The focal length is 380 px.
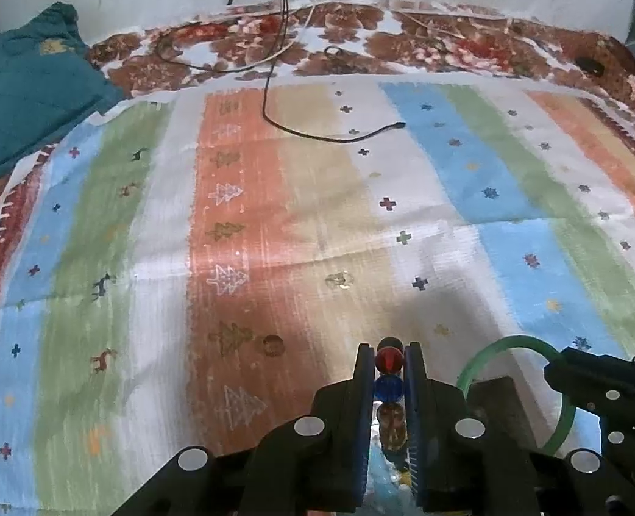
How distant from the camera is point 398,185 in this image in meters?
0.453

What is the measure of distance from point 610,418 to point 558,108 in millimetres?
766

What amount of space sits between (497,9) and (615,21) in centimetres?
49.8

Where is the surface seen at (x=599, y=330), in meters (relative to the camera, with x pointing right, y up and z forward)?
(0.295, -0.078, 0.310)

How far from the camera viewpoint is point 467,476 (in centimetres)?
6.3

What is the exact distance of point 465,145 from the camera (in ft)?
1.697

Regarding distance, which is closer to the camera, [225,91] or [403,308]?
[403,308]

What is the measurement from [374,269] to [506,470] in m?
0.319

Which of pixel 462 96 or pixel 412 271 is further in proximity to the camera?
pixel 462 96

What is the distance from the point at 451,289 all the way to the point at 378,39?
66.3 cm

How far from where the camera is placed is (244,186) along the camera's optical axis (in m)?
0.454

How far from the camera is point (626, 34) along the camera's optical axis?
0.820m

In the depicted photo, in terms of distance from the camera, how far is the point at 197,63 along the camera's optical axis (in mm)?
692

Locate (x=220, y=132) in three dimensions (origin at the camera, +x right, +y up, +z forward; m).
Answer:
(-0.150, 0.186, 0.530)

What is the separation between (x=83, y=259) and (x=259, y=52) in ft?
1.835

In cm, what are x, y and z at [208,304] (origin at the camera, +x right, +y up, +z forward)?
(-10.5, -4.3, 34.6)

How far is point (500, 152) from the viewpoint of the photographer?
51.1 cm

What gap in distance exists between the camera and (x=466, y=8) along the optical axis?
2.722ft

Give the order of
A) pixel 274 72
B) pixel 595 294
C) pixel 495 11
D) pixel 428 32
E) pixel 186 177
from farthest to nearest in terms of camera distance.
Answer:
pixel 495 11 > pixel 428 32 > pixel 274 72 > pixel 186 177 > pixel 595 294

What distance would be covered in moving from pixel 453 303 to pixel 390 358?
0.848ft

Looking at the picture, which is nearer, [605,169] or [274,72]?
[605,169]

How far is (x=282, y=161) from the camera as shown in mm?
485

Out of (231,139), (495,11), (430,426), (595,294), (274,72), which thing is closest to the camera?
(430,426)
